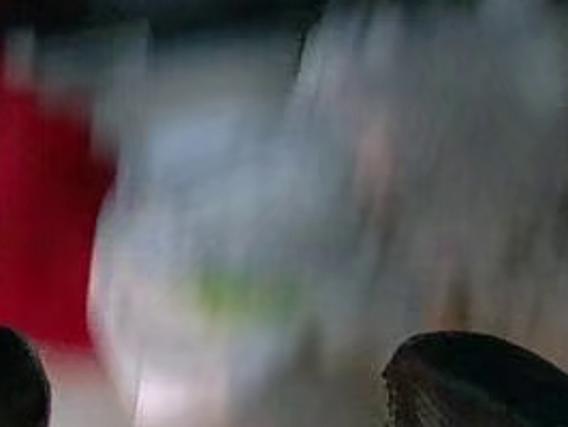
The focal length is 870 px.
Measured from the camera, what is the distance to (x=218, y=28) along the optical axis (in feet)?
2.582

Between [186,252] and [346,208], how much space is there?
0.437ft

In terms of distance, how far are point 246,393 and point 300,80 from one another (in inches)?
10.93

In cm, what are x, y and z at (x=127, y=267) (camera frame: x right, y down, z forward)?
(-12.5, 4.3, 67.6)

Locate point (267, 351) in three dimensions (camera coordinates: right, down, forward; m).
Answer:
(-0.014, 0.107, 0.669)

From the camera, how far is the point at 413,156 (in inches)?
28.81

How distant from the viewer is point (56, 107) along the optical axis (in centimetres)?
71.9

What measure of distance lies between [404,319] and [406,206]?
0.317 feet

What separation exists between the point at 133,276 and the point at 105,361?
7.1cm

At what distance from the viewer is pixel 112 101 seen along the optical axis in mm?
753

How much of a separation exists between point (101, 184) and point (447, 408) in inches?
25.48

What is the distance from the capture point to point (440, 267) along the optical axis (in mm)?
728

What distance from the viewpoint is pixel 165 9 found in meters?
0.760

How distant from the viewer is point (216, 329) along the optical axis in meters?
0.667

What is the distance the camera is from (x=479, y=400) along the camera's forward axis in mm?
83

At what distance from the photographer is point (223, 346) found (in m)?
0.664

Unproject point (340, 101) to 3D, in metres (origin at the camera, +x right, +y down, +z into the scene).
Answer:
(0.043, -0.091, 0.728)
